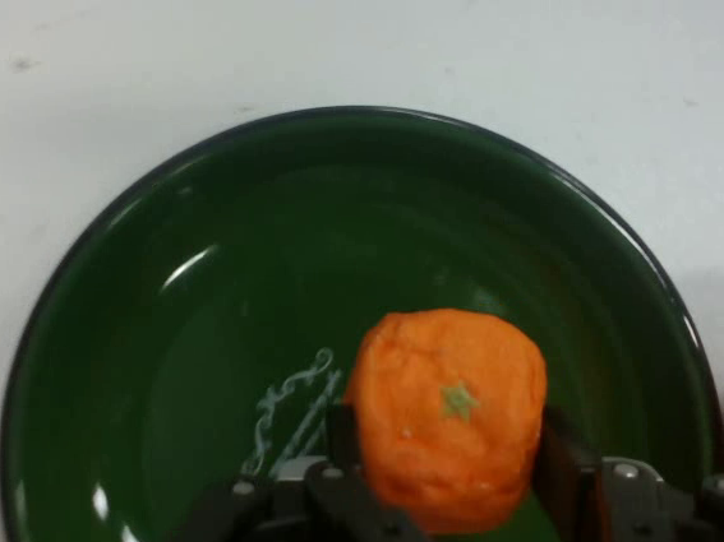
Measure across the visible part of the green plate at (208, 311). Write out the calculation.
Actual span ~ 21.2 cm
Opposite edges: (6, 399), (659, 265)
Span in pixels = sqrt((659 - 6)**2 + (399 - 265)**2) = 667 px
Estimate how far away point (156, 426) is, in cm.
27.2
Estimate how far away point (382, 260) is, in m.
0.283
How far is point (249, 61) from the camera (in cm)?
31.7
